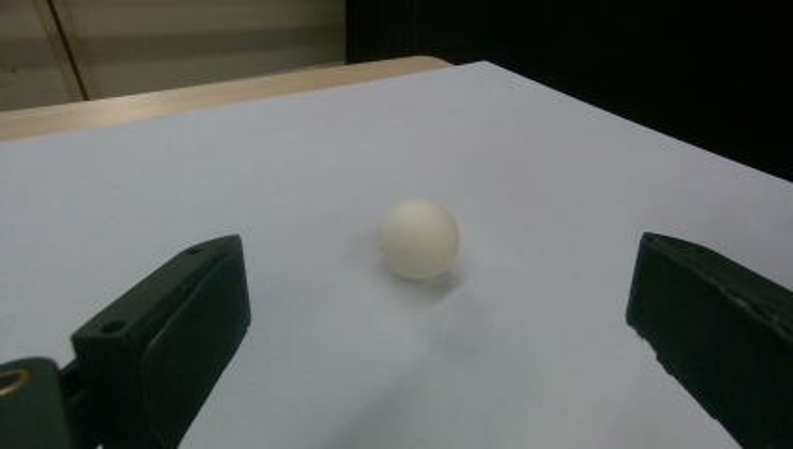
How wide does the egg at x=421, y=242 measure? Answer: 3.8 cm
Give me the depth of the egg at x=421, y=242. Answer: 18.7 cm
